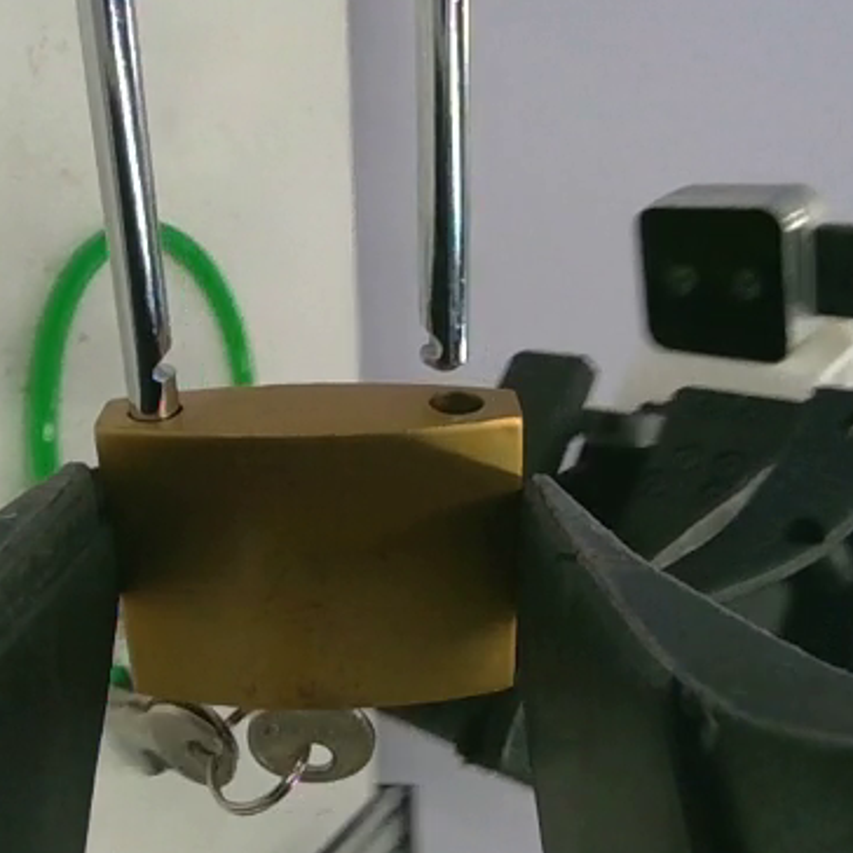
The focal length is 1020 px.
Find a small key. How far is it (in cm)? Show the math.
Location: (289, 737)
Opposite edges: (249, 746), (373, 746)
Span in pixels = 373 - 249 = 124 px
Physical span ~ 2.0 cm
Depth = focal length * physical span / span in pixels = 1020 * 2.0 / 124 = 16.5 cm
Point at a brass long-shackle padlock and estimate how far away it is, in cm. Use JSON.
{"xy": [308, 502], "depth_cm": 13.1}
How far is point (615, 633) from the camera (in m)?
0.087
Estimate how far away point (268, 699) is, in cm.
13.8
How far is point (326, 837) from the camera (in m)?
0.679
